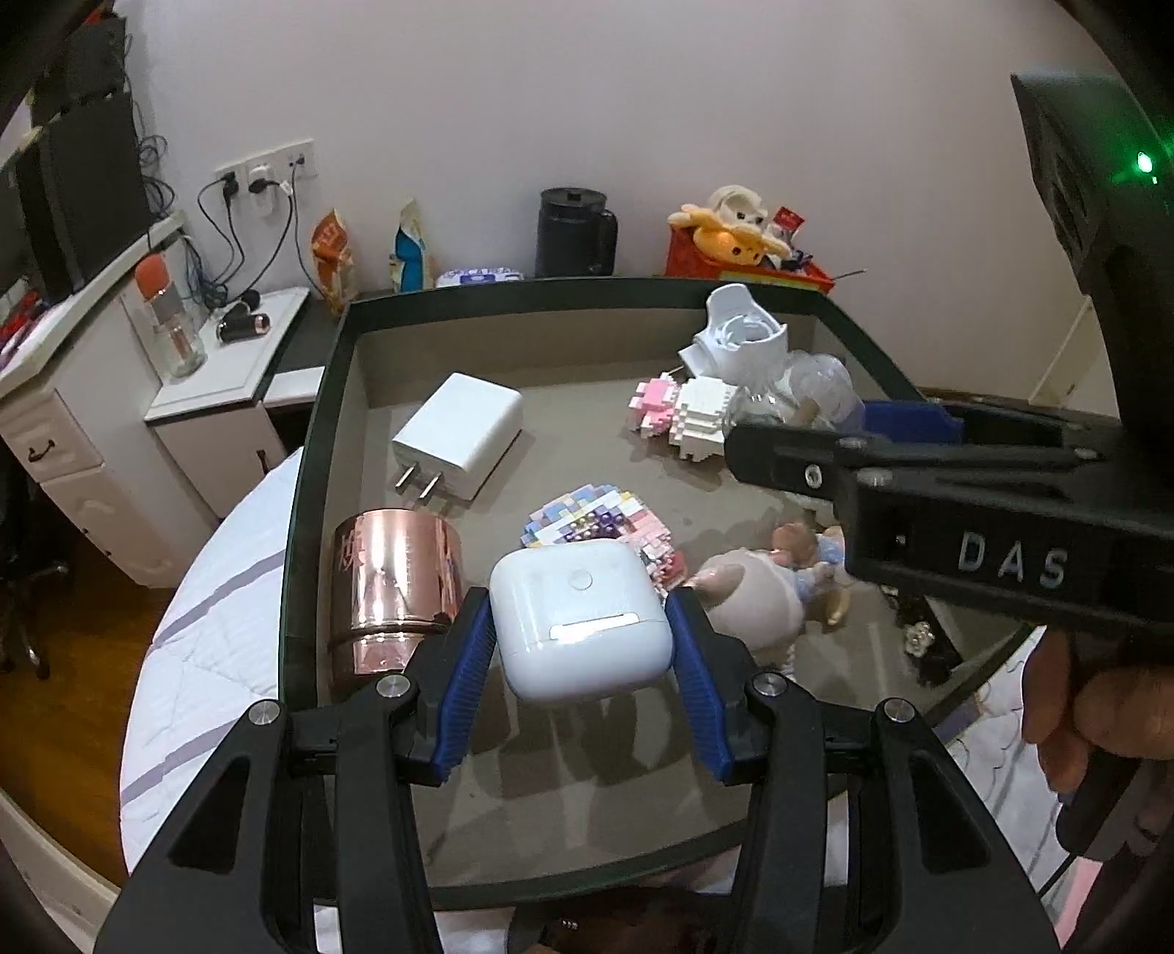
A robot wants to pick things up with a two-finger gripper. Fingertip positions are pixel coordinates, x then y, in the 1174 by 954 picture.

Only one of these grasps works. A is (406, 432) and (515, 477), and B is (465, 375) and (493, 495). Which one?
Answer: A

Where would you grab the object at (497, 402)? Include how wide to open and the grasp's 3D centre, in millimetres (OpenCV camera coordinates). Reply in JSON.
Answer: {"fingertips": [[403, 412], [561, 445]], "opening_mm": 81, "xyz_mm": [-47, -26, 208]}

